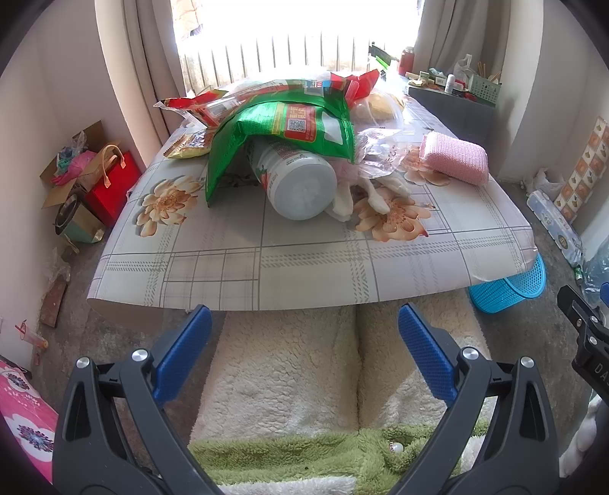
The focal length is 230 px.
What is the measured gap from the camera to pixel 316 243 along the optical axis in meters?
0.222

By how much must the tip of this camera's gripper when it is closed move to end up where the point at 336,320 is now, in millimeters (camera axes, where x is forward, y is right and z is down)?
(78, 28, 37)

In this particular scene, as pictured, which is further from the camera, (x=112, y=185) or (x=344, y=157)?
(x=112, y=185)

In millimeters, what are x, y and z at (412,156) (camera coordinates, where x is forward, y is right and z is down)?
(305, 157, -128)

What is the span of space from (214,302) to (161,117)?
1.405 m

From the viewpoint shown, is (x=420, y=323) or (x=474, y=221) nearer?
(x=420, y=323)

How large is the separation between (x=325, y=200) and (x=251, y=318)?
135mm

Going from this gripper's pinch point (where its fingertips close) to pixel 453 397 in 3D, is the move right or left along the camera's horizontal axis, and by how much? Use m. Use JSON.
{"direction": "right", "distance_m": 0.048}

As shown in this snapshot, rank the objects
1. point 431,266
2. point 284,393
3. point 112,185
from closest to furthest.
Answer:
point 284,393, point 431,266, point 112,185

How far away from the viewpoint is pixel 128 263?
8.26 inches

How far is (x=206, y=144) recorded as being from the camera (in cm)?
32.4

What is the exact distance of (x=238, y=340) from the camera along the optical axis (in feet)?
0.661

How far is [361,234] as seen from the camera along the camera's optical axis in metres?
0.224

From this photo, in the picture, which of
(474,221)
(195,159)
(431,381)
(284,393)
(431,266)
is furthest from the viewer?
(195,159)

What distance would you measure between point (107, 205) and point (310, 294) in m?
1.165

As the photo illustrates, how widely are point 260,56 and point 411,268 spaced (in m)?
2.379

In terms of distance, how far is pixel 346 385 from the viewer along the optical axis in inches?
7.13

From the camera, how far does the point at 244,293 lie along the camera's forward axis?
19.4cm

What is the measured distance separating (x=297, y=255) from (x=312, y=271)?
23 mm

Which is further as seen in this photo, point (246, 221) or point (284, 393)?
point (246, 221)

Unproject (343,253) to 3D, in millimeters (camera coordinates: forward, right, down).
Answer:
(213, 34, 10)

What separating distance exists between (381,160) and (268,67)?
7.296 ft

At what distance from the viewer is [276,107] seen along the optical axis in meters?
0.208

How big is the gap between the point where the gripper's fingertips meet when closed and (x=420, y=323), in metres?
0.065

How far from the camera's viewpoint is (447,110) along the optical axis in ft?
2.826

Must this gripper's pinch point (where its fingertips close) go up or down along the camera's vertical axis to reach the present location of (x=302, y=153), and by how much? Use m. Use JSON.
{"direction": "up", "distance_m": 0.114}

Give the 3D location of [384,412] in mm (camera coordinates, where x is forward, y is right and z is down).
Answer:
(166, 72, 157)
